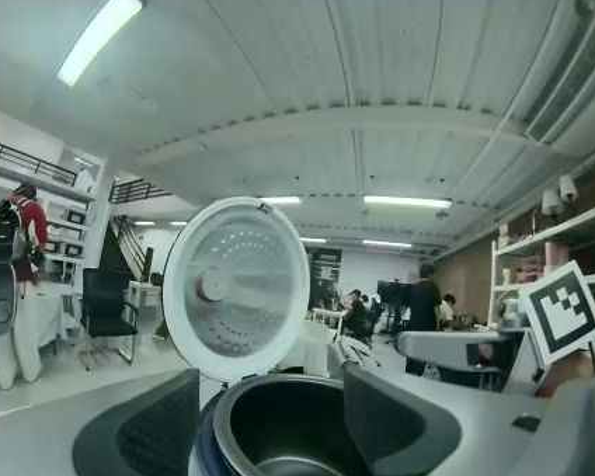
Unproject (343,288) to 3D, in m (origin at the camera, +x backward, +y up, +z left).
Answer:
(-5.561, -1.339, -1.246)

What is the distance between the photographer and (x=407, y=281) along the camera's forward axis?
5.24 metres

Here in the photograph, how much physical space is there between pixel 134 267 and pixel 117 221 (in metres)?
1.70

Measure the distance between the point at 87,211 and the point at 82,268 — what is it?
0.82 m

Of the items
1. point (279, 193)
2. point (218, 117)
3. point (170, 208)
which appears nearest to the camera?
point (218, 117)

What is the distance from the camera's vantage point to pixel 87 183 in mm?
4875

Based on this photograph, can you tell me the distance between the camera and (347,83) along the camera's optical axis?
1700mm

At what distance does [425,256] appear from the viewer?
5.23 metres

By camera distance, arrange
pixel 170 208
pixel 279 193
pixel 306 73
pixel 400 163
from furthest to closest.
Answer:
1. pixel 170 208
2. pixel 279 193
3. pixel 400 163
4. pixel 306 73

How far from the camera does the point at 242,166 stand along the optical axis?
3.32m

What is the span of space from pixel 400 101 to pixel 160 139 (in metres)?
3.01

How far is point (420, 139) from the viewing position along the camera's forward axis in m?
2.21

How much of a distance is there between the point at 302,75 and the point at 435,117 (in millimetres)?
1246

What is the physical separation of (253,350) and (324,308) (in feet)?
13.88

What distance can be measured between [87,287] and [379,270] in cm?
585.9

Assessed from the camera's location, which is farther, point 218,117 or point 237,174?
point 237,174

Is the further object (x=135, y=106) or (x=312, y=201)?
(x=312, y=201)

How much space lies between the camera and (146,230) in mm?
5441

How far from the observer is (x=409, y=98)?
5.704 feet

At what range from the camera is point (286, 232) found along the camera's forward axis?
1.198 ft

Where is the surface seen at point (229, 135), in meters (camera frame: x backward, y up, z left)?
(-2.381, 1.250, 0.785)

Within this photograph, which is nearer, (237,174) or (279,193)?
(237,174)

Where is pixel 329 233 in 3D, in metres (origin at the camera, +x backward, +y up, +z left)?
(-5.539, 0.118, -0.822)
